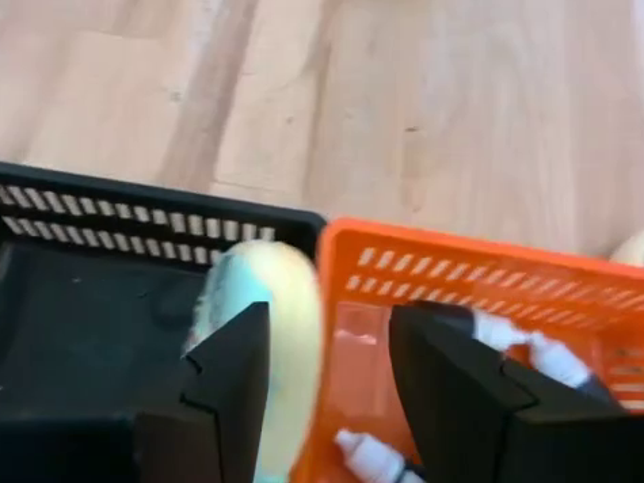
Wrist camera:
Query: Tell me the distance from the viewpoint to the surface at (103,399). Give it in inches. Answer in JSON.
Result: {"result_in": 6.7}
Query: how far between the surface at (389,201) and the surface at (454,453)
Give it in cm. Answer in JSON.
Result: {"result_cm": 15.6}
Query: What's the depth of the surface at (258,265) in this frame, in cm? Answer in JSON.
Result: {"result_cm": 12.0}
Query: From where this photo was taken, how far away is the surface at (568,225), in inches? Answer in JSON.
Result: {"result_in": 9.0}
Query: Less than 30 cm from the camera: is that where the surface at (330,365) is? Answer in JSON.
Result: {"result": true}
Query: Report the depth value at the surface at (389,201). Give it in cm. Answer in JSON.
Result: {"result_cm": 22.1}
